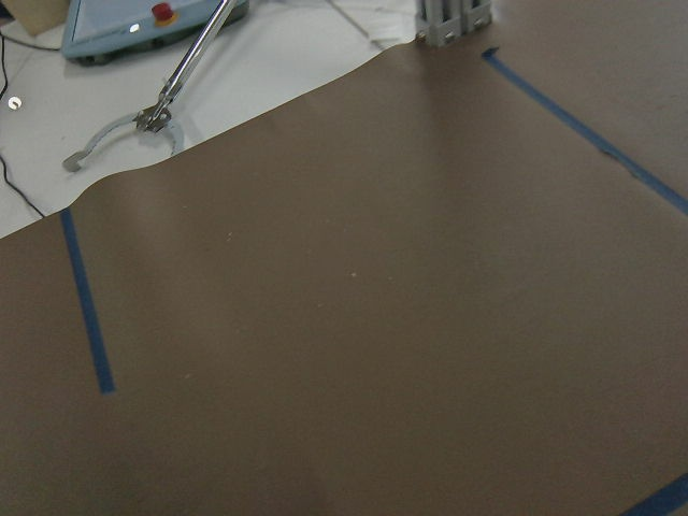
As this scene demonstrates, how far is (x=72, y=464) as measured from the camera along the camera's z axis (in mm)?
307

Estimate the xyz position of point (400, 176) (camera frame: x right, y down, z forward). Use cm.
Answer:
(4.3, -6.4, 38.3)

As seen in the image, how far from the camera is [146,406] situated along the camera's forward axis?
1.053 ft

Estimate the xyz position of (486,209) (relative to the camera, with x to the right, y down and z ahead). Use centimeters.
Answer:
(10.0, -3.6, 35.1)

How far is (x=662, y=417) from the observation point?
259 mm

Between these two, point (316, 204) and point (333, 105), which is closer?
point (316, 204)

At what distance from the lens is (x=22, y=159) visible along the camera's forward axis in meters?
0.597

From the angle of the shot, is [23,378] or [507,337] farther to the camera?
[23,378]

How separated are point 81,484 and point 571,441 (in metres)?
0.283

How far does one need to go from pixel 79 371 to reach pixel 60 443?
5.0 cm

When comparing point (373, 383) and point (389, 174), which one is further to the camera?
point (389, 174)

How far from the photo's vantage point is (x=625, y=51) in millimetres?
410

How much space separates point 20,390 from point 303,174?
257 millimetres

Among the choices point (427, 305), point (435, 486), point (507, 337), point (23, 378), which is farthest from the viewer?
point (23, 378)

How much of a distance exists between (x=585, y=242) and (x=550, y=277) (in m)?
0.035

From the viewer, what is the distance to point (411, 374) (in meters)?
0.298

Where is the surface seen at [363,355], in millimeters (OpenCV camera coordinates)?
(12, 59, 311)

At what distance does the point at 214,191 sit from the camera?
1.357 feet

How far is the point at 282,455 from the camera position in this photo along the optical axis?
0.288m

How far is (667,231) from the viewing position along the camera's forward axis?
31.5 centimetres

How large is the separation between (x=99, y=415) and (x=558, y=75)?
1.402 feet

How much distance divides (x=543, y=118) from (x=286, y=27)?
39.8cm

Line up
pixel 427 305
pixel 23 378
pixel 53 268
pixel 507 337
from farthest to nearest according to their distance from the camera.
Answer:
pixel 53 268 → pixel 23 378 → pixel 427 305 → pixel 507 337
